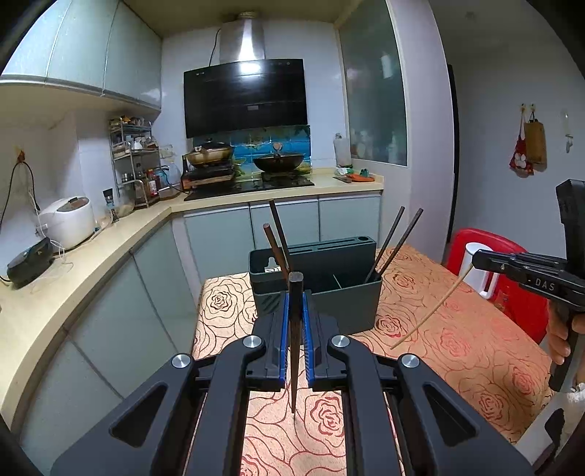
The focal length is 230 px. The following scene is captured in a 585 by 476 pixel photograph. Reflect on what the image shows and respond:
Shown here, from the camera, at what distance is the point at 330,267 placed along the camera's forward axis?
0.367m

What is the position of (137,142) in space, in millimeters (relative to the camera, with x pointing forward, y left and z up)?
(1073, 979, 637)

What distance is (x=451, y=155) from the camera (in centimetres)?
89.1

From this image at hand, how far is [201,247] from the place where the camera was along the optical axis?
1.188 m

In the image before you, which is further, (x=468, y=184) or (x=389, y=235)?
(x=468, y=184)

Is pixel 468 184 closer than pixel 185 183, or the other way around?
pixel 185 183

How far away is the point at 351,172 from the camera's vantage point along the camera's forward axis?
153.9 centimetres

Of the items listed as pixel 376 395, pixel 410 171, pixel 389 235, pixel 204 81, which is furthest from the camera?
pixel 204 81

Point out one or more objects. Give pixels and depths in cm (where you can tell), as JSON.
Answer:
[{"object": "rice cooker", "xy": [70, 220]}, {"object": "dark grey utensil holder", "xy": [340, 304], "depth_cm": 34.8}, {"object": "kitchen counter", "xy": [91, 264]}, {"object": "rose-patterned tablecloth", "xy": [457, 330], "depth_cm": 33.8}, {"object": "dark chopstick", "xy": [294, 348]}, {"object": "pale bamboo chopstick", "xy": [431, 312]}]

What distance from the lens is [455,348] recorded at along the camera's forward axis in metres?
0.301

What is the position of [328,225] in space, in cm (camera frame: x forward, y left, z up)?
(124.8, -20.4, 9.9)

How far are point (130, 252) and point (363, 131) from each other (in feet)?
4.856

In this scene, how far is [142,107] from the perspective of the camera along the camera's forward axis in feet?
3.352

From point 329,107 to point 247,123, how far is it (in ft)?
2.104

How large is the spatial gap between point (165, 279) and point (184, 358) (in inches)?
42.24

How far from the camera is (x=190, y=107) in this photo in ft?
4.032

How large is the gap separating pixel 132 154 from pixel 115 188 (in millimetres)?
228

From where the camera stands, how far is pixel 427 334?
348mm
